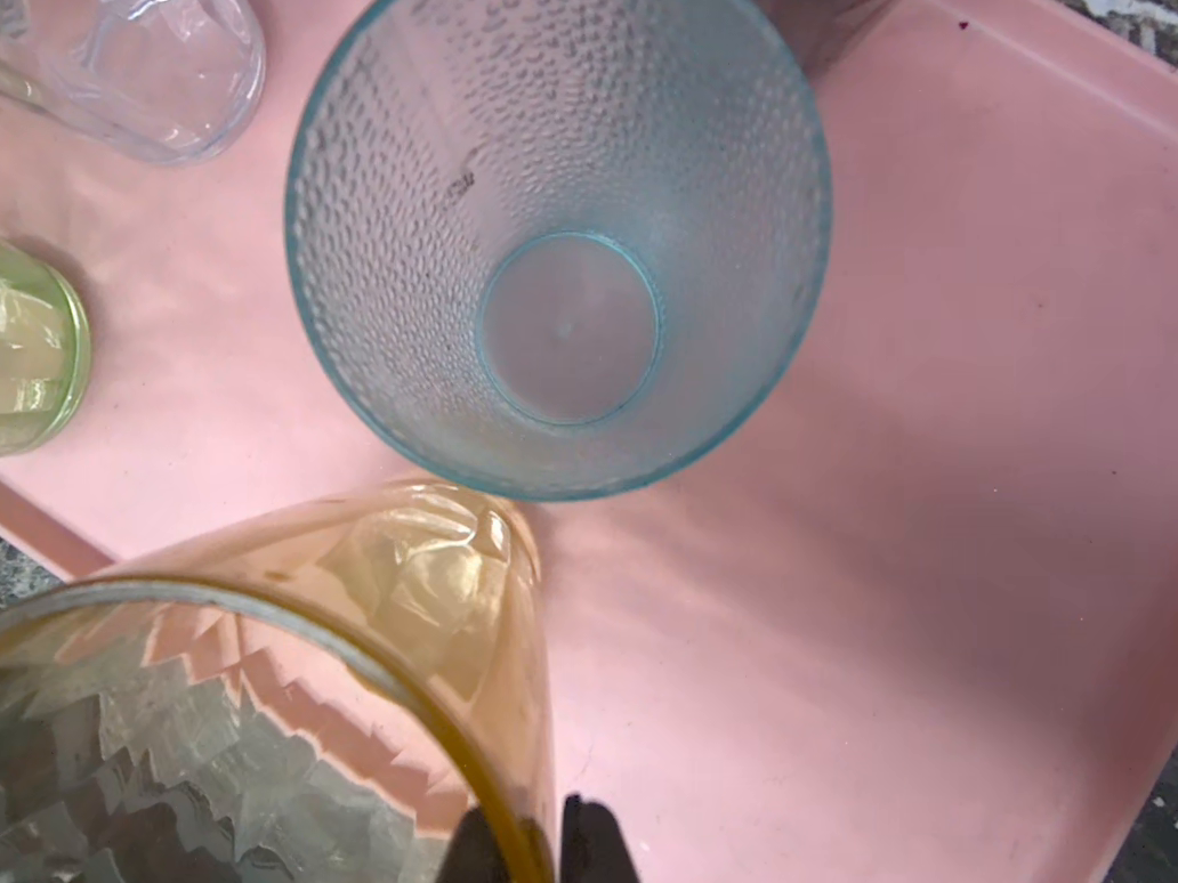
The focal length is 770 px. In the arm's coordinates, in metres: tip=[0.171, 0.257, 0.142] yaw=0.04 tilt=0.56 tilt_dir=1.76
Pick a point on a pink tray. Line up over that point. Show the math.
Pink tray: pixel (885, 637)
Spot straight below the gripper: (521, 847)
Gap right in the image ≈ 0.090 m
Gap up in the image ≈ 0.000 m
Image right, in the arm's axes = (cos(yaw), sin(yaw)) = (cos(0.04), sin(0.04)) = (0.999, 0.040)
Image up, in the arm's axes = (-sin(yaw), cos(yaw)) = (-0.040, 0.999)
Move = gap right × image right + gap up × image up = 0.090 × (0.999, 0.040) + 0.000 × (-0.040, 0.999) = (0.090, 0.004) m
Target = tip + move = (0.171, 0.257) + (0.090, 0.004) = (0.261, 0.261) m
Distance to move = √(0.090² + 0.004²) = 0.090 m
Lined up already (within 0.02 m)? 0.090 ≥ 0.02, so no
